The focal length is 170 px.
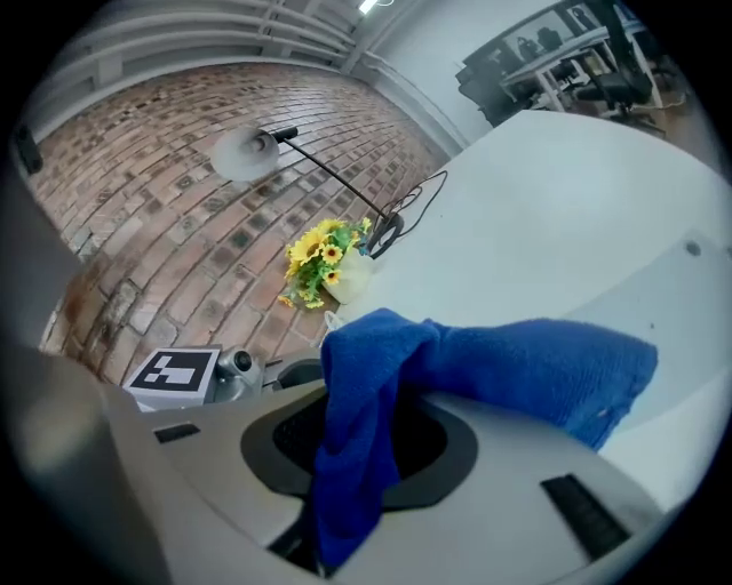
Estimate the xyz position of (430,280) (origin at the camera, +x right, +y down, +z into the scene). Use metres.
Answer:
(0.083, -0.013, 0.206)

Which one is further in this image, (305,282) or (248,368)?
(305,282)

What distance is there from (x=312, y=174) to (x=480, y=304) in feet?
2.113

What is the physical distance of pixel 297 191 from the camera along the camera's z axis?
1.550 feet

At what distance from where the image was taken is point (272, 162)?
0.344 metres

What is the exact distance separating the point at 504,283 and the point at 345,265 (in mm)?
268

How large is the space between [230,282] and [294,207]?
0.276 metres

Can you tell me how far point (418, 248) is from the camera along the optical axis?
0.284 metres

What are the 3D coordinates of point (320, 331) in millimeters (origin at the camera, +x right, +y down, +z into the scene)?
(-101, 97, 394)

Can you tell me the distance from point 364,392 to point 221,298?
361 mm

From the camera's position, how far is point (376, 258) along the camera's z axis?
42.2cm

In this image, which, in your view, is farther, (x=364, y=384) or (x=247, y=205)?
(x=247, y=205)

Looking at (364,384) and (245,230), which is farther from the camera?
(245,230)

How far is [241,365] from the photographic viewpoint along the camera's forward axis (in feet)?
0.380

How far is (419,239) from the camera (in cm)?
29.9

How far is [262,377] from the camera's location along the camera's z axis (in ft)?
0.423

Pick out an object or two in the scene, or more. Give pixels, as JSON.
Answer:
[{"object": "cloth", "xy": [503, 366]}]

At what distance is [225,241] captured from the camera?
0.320m
